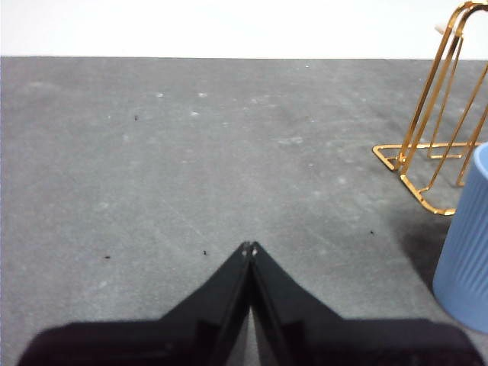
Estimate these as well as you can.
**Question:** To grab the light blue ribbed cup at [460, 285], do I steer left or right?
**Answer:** Right.

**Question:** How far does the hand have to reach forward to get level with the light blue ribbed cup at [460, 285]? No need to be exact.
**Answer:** 7 cm.

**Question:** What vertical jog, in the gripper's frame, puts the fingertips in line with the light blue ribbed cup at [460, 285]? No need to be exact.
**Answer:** 7 cm down.

